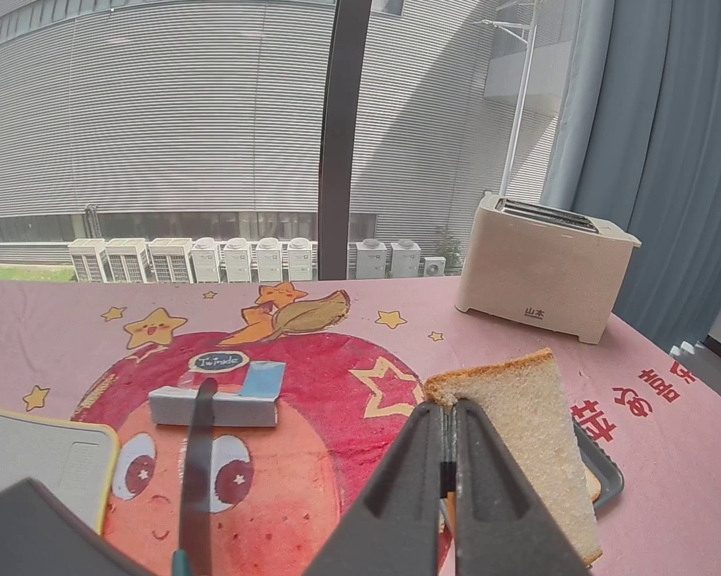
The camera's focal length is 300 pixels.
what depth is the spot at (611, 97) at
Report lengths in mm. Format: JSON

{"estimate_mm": 471}

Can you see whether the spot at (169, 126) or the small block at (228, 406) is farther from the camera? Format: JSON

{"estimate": "spot at (169, 126)"}

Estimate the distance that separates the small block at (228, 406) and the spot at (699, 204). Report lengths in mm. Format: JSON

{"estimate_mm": 1577}

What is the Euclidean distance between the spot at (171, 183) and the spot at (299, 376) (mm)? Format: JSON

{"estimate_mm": 667}

